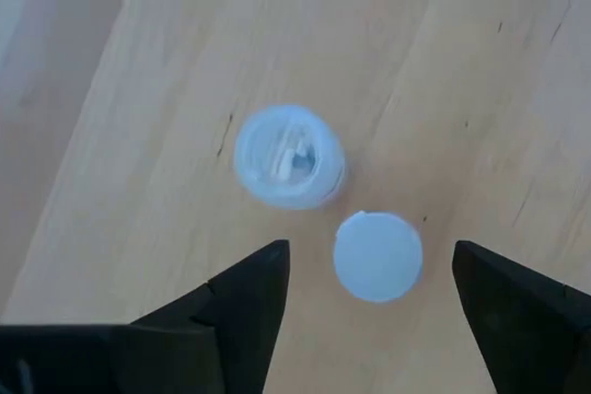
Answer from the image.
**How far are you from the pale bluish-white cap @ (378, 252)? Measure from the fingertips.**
0.6 cm

